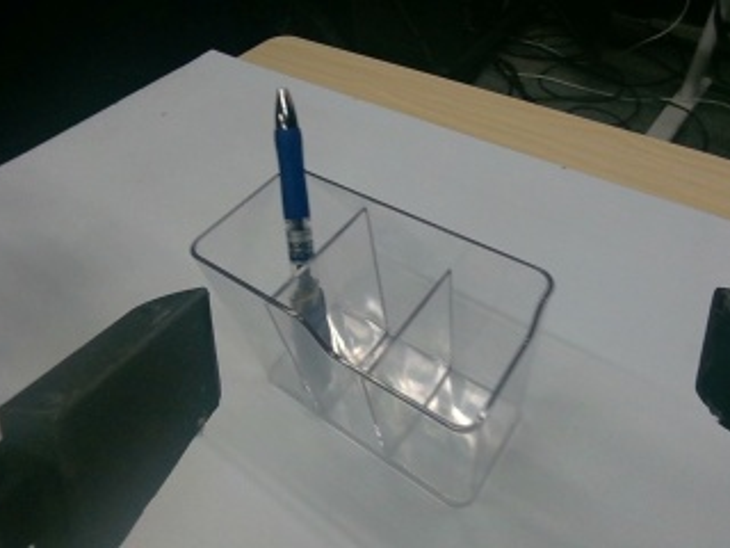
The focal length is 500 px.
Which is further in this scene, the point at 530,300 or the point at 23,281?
the point at 23,281

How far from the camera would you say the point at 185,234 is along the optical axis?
0.359 metres

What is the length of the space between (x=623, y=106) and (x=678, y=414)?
1581 millimetres

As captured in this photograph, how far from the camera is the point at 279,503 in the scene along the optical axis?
230 millimetres

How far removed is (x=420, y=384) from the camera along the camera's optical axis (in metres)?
0.257

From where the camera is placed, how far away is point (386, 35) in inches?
60.51

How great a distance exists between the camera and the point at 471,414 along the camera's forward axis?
0.242 m

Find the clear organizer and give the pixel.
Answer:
(384, 343)

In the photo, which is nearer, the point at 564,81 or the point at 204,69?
the point at 204,69

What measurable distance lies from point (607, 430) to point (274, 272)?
17.6 centimetres

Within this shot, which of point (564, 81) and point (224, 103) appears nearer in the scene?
point (224, 103)

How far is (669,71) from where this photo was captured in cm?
161.1

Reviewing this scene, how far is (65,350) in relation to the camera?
307 millimetres

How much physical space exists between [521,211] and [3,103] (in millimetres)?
550

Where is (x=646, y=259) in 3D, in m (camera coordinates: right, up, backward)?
(0.172, 0.009, -0.287)

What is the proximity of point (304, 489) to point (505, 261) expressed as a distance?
14.1cm

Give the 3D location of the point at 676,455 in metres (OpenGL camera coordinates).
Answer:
(0.143, -0.083, -0.214)

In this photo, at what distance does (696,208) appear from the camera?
0.329 metres
